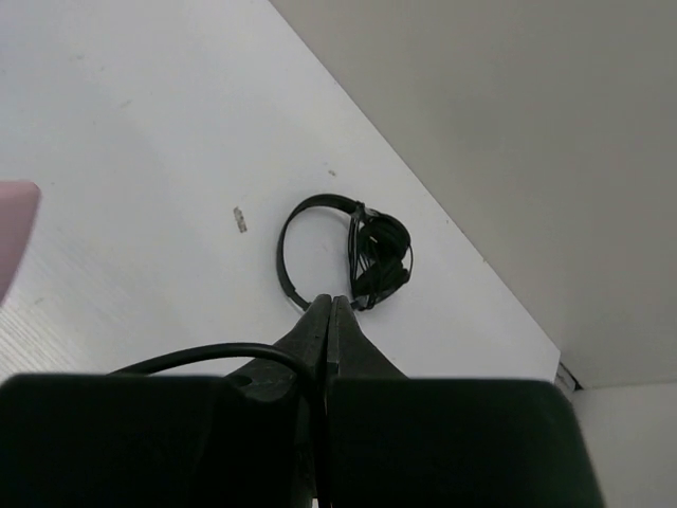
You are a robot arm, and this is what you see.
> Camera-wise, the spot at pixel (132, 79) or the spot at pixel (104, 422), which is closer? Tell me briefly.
It looks like the spot at pixel (104, 422) is nearer.
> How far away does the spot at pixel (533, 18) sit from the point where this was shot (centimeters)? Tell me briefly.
About 47.2 centimeters from the camera.
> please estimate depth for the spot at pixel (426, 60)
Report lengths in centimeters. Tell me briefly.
Roughly 56.8 centimeters.
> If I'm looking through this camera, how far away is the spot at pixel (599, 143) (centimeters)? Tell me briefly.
Depth: 51.5 centimeters.
